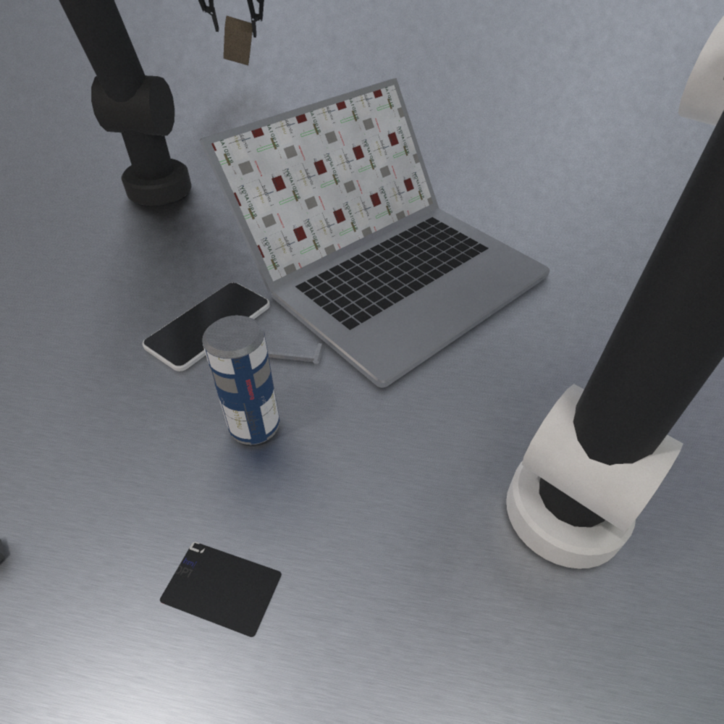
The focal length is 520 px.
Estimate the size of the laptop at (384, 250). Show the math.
Actual size ≈ 36.9 cm
Endpoints: (276, 115), (455, 339)
Apparent size = sqrt((455 - 276)^2 + (339 - 115)^2) = 287 px
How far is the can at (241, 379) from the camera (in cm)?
45.6
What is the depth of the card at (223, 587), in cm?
45.6
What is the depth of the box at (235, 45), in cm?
119.2
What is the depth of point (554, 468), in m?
0.395
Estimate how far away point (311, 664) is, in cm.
39.4
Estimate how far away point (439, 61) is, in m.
1.359
